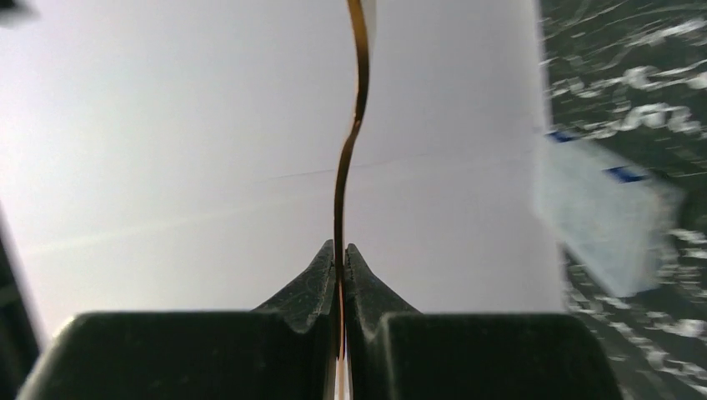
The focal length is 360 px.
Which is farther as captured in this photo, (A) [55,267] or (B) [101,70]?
(A) [55,267]

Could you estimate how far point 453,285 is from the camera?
0.62 metres

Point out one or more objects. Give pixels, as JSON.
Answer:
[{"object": "fork", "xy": [350, 142]}]

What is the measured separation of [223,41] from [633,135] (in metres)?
0.55

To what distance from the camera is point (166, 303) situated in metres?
0.61

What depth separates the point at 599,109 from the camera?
433 mm

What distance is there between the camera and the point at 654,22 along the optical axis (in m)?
0.34

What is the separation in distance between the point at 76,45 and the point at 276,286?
480 mm

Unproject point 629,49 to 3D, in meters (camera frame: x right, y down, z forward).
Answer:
(0.295, -0.161, 0.371)

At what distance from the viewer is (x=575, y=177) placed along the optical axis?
17.58 inches

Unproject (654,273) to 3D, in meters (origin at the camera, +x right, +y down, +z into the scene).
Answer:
(0.332, 0.076, 0.383)

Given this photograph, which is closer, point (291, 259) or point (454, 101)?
point (454, 101)

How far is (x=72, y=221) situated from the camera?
58.2 cm

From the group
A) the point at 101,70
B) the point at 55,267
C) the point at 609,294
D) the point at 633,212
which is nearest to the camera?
the point at 633,212

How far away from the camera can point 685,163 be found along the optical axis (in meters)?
0.33

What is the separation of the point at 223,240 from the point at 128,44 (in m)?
0.33

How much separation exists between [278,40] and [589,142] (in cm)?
45.8

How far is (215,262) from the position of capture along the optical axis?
0.60 m
